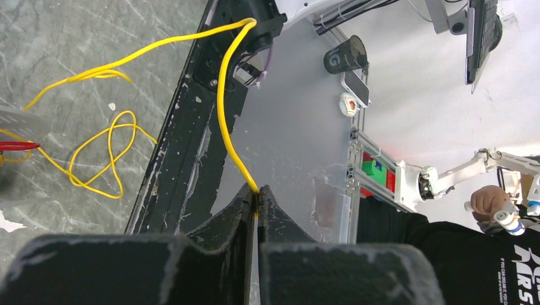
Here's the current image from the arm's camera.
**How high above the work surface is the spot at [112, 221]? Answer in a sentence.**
Its height is 0.000 metres.

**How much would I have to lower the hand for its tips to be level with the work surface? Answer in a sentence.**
The drop is 0.298 metres.

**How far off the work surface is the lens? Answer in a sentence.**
It's 0.412 metres up.

